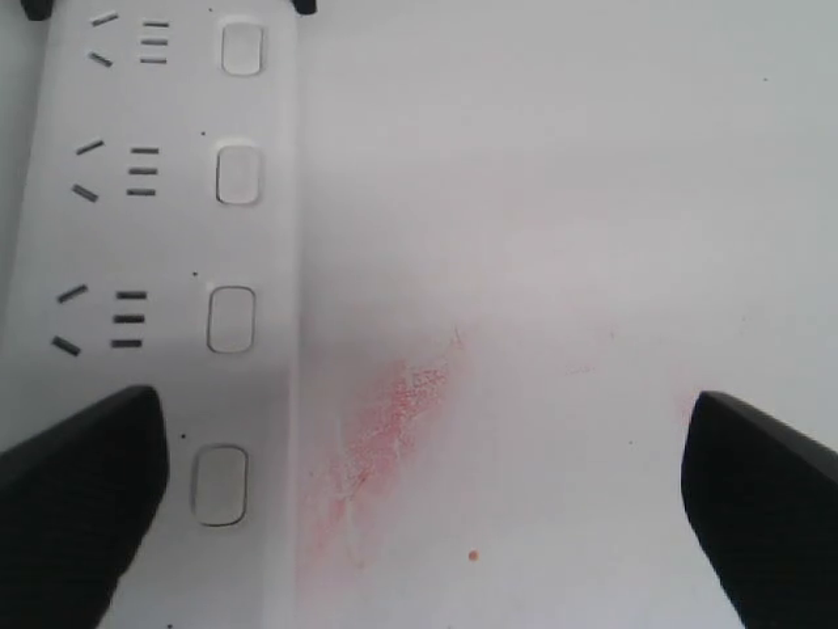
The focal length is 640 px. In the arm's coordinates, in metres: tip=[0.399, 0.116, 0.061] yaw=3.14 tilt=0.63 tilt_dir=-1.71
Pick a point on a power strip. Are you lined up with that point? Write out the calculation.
Power strip: at (155, 275)
Where the gripper would land, going straight down: (392, 466)
Offset right in the picture ≈ -0.067 m
Offset up in the picture ≈ 0.048 m
Picture right, in the arm's axes = (cos(yaw), sin(yaw)) = (cos(3.14), sin(3.14)) = (-1.000, 0.002)
Picture up, in the arm's axes = (-sin(yaw), cos(yaw)) = (-0.002, -1.000)
Move = offset right × picture right + offset up × picture up = -0.067 × (-1.000, 0.002) + 0.048 × (-0.002, -1.000) = (0.067, -0.048) m
Target = tip + move = (0.399, 0.116) + (0.067, -0.048) = (0.466, 0.068) m
Distance to move = √(0.067² + (-0.048)²) = 0.082 m
Lined up (within 0.02 m)? 0.082 ≥ 0.02, so no
